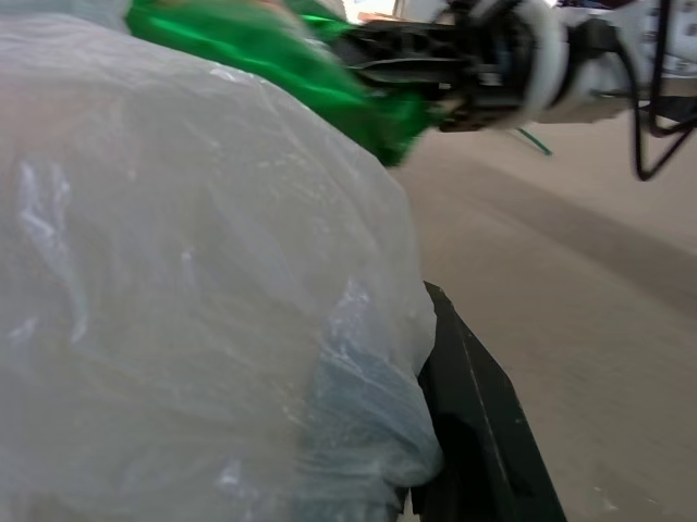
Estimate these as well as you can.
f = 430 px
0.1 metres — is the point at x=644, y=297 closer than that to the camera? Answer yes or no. No
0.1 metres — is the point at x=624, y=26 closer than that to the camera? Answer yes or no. No
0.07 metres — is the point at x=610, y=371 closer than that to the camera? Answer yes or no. No
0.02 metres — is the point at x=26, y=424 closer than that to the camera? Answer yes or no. No
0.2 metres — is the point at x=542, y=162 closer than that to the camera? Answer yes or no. No
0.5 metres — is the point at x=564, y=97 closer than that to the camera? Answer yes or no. Yes
